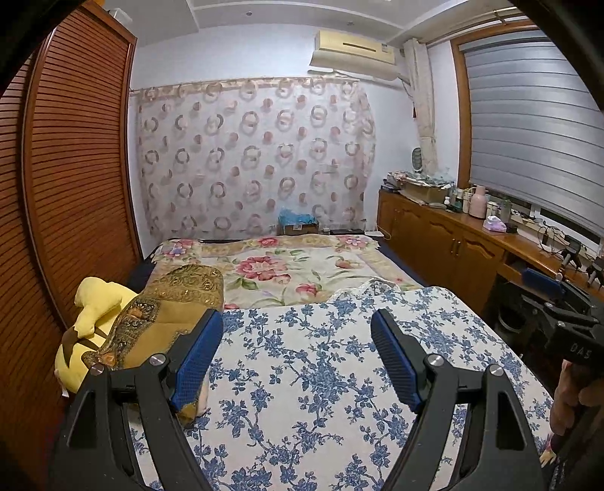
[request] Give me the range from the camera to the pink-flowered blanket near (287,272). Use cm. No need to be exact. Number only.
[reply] 109
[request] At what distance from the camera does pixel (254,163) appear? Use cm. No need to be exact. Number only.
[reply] 190
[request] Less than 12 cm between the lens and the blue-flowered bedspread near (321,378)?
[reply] No.
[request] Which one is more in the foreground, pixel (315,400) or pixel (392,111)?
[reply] pixel (315,400)
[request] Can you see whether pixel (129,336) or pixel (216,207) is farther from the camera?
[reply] pixel (216,207)
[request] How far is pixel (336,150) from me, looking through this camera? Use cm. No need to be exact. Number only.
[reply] 196
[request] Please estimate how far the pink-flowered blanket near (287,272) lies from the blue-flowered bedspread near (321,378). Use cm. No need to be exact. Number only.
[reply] 80
